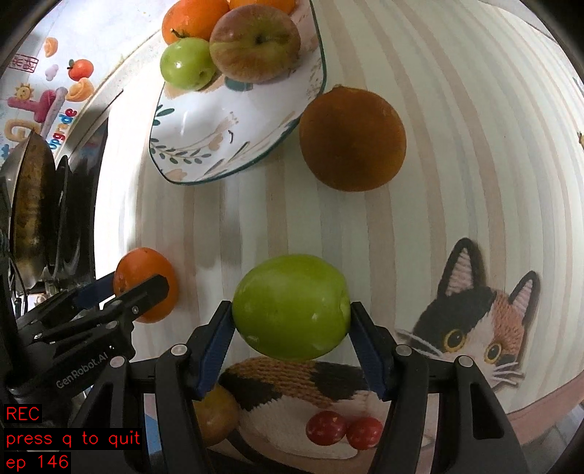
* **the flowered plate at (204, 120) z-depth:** 6 inches
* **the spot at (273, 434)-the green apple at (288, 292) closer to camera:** The green apple at (288, 292)
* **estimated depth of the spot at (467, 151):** 4 inches
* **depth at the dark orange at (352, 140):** 3 inches
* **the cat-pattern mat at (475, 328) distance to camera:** 4 inches
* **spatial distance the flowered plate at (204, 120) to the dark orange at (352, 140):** 5 inches
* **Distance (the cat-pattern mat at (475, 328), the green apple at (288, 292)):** 5 inches
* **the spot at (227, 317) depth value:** 4 inches
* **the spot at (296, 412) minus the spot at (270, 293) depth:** 2 inches
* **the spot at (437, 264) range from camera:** 4 inches
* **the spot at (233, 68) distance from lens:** 4 inches
